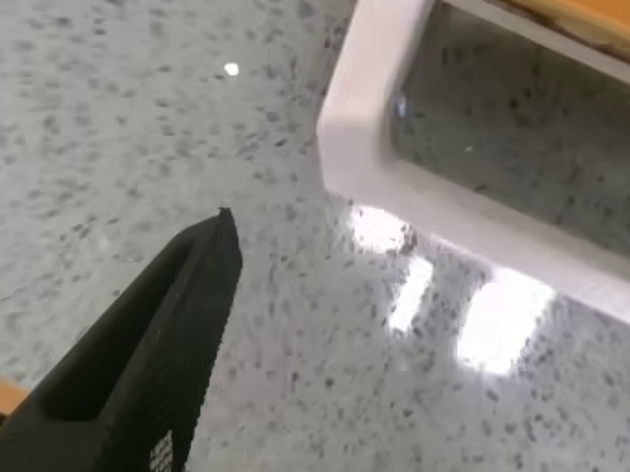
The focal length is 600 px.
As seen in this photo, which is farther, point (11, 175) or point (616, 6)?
point (11, 175)

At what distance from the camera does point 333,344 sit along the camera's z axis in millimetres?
205

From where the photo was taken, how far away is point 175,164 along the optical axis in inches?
8.00

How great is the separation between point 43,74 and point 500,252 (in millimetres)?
156

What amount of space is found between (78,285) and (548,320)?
165 millimetres

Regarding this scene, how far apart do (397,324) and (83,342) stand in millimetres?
119

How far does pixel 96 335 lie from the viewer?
9.7 cm

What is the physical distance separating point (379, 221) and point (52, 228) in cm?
11.7

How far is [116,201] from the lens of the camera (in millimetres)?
214

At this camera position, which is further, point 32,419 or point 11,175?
point 11,175

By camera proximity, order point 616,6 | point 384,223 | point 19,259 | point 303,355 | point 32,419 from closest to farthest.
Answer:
point 32,419 → point 616,6 → point 384,223 → point 303,355 → point 19,259

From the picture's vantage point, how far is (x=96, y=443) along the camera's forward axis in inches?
3.08

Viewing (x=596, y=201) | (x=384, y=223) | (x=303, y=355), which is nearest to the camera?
(x=596, y=201)

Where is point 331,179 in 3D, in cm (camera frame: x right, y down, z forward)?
(0.5, -1.4, 15.4)

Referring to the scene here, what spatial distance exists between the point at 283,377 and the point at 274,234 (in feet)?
0.17

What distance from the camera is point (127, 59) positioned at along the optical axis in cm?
19.7

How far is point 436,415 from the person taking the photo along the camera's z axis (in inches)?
7.96

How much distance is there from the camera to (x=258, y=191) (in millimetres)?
197

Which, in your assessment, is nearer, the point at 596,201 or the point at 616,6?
the point at 616,6

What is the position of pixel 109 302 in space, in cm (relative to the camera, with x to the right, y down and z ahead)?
(-7.3, 2.4, 22.7)

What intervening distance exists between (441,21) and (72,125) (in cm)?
12.4

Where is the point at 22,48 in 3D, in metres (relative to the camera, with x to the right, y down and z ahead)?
(-0.091, -0.059, 0.207)

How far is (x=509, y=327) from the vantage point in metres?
0.18
